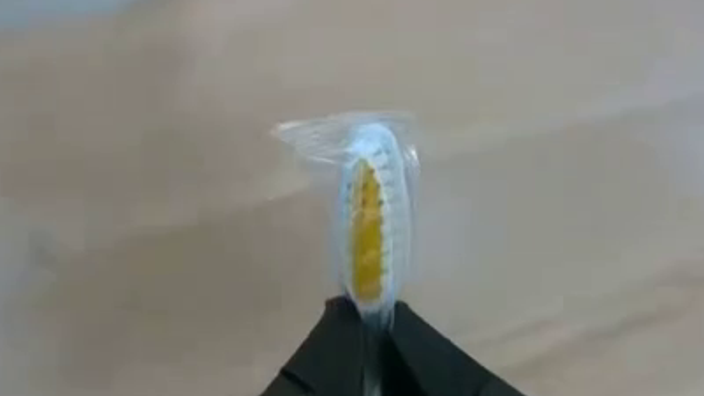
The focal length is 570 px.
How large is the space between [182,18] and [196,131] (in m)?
0.027

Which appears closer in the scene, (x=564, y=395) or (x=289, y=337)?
(x=289, y=337)

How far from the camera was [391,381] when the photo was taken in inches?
3.21

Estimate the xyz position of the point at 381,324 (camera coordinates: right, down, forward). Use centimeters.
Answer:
(0.5, 2.1, 9.4)

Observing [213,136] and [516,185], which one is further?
[516,185]

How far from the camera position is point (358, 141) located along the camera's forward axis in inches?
5.75

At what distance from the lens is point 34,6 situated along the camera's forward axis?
12.6cm

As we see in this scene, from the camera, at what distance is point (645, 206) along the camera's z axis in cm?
17.0

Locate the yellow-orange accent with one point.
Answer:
(366,242)

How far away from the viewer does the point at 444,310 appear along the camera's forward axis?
154mm

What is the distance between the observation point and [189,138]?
13.6 centimetres

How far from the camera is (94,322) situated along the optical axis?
0.130 meters

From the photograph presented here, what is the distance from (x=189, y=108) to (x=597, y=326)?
128mm

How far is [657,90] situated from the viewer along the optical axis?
0.170 metres

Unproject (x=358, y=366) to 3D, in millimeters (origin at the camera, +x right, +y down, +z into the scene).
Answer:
(1, 23, 76)

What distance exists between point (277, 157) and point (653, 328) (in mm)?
121
